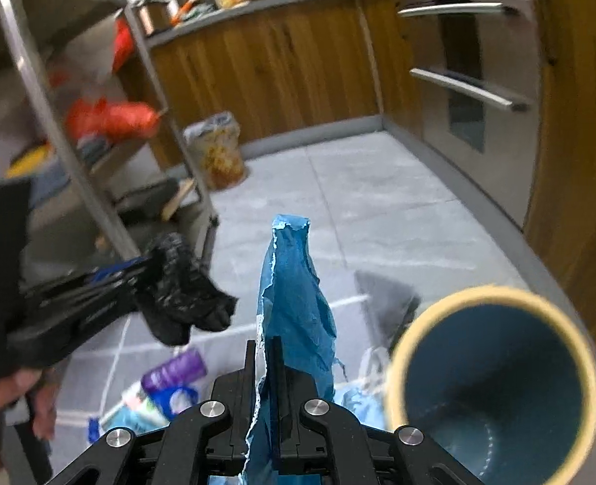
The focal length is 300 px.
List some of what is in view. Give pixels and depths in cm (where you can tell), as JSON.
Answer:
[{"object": "torn blue paper sheet", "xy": [293, 284]}, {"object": "black bag", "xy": [185, 298], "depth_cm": 22.7}]

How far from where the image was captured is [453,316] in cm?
31.8

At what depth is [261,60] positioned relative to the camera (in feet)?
4.08

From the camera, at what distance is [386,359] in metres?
0.31

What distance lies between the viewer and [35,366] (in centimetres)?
10.5

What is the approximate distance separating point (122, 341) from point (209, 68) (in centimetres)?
129.3

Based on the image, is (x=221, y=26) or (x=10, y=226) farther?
(x=221, y=26)

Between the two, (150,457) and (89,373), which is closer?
(150,457)

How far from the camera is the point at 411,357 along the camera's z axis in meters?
0.28

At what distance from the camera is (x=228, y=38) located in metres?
1.15

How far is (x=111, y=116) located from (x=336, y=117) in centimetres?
117.2

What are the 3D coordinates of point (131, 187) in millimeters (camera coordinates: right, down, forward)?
(-729, -264, 1190)

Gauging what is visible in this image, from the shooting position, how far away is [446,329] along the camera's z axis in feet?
1.06

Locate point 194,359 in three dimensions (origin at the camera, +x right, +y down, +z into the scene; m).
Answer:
(-0.127, 0.144, 0.340)

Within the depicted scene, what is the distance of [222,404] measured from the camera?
7.4 centimetres

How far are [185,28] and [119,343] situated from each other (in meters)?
1.35

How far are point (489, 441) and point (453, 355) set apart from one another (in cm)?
17.0

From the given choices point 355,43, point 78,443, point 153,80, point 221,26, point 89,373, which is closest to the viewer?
point 78,443
